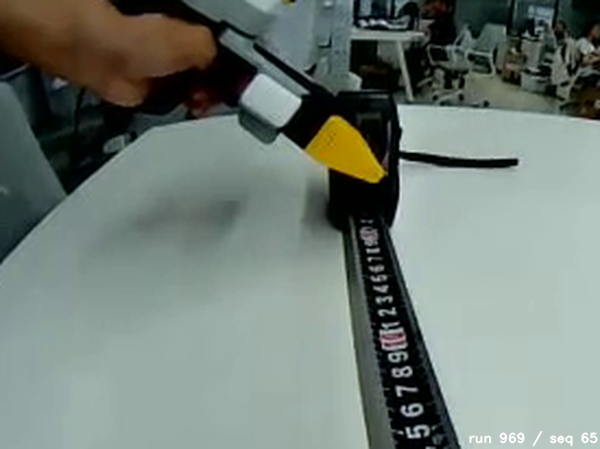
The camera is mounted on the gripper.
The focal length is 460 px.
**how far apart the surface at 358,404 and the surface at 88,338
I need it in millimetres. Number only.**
158

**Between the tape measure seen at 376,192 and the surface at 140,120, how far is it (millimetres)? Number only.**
1011

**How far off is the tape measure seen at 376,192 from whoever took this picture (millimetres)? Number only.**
290

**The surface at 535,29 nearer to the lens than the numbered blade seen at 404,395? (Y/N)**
N.

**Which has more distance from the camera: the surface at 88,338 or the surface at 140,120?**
surface at 140,120

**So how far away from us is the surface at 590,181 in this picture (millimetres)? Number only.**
383

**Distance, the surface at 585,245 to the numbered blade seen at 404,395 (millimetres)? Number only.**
203

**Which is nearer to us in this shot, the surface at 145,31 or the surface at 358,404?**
surface at 358,404

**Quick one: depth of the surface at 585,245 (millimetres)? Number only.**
272

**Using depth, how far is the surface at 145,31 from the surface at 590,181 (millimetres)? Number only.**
403

